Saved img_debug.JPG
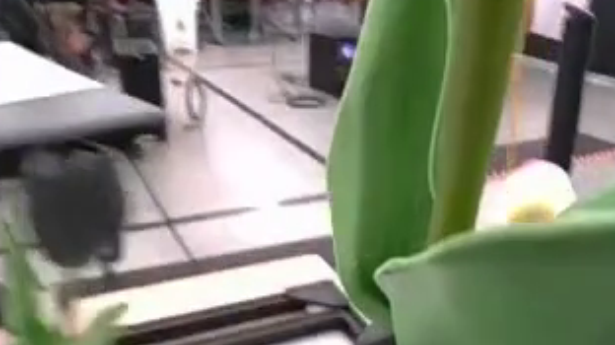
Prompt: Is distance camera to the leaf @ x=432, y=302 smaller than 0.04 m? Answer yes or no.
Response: No

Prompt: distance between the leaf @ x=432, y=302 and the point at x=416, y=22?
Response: 0.04 m

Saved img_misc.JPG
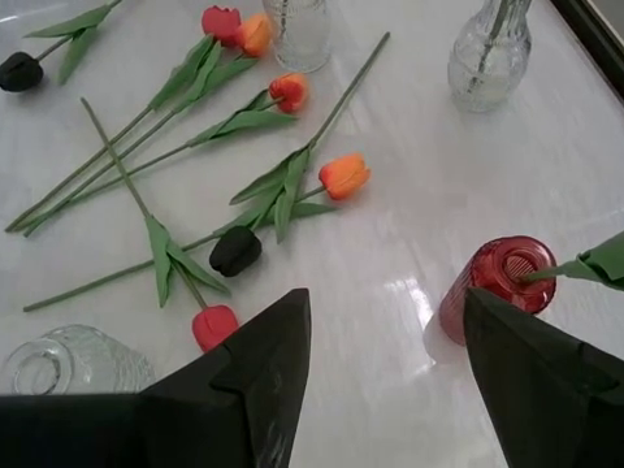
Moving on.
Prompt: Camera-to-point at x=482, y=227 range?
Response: 0.37 m

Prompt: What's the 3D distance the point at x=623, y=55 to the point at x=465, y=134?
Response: 0.19 m

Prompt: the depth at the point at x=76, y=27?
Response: 0.52 m

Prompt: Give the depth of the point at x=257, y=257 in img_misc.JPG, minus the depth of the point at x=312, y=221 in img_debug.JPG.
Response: -2.73 m

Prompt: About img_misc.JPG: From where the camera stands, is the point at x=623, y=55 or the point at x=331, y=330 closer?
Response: The point at x=331, y=330

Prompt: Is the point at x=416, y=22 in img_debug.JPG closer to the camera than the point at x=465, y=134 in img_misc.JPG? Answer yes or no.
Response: Yes

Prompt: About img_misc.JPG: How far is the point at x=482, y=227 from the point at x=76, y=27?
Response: 0.51 m

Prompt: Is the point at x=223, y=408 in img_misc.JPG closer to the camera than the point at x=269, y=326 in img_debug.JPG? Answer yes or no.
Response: Yes

